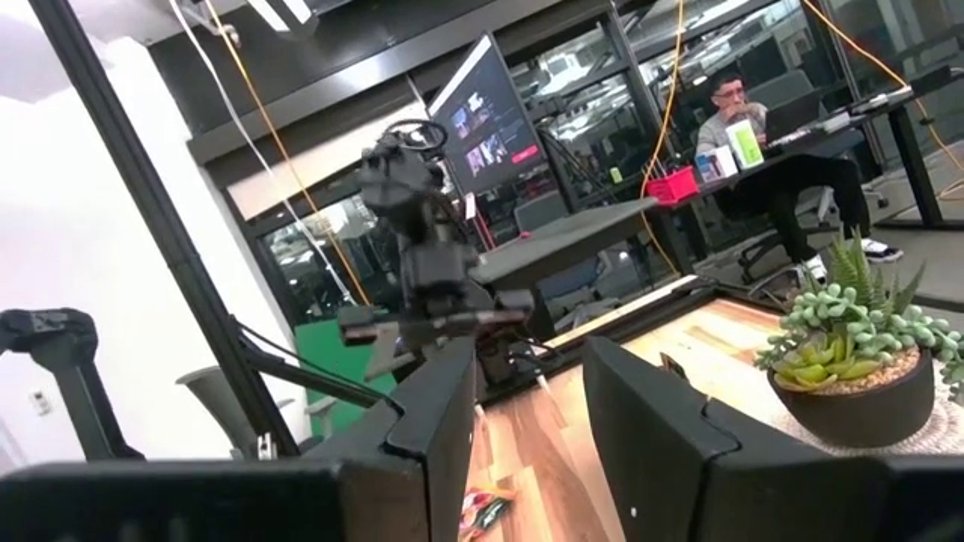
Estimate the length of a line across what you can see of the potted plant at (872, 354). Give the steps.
True size ≈ 13.8 cm
Endpoints: (819, 437), (919, 283)
Size in the image = √((919 - 819)² + (437 - 283)²) = 184 px
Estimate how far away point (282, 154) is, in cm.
365.3
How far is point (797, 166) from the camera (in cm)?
266.9
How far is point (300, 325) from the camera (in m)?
3.889
